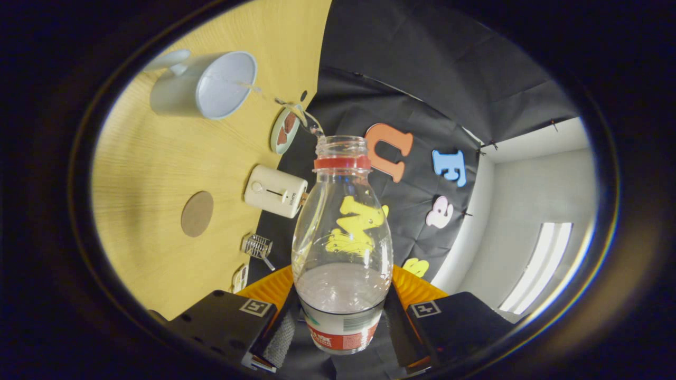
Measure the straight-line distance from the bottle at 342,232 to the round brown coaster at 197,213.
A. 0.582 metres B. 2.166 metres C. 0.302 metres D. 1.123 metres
C
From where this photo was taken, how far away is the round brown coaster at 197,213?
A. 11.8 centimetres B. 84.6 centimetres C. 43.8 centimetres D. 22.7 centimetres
D
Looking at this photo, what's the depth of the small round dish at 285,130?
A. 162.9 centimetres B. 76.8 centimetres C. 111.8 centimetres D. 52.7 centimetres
D
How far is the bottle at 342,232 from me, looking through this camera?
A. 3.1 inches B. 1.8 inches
A
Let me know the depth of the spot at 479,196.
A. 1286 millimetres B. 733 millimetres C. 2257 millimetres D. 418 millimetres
A
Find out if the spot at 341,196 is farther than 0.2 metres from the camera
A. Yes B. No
B
